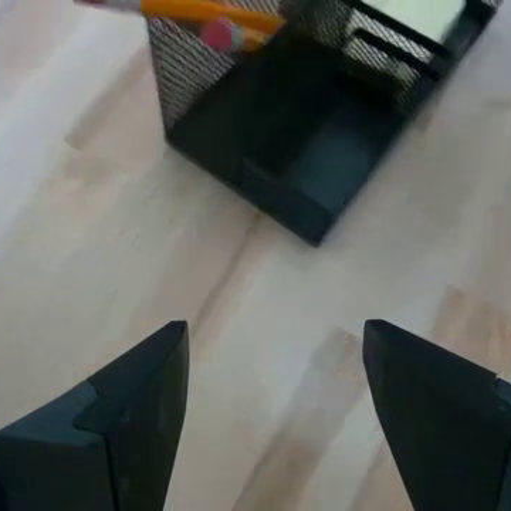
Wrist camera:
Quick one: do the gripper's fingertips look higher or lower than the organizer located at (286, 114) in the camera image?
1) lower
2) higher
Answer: 1
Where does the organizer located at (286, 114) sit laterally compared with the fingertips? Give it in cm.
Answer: 1.8 cm right.
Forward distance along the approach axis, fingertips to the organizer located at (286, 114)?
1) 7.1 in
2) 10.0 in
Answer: 1
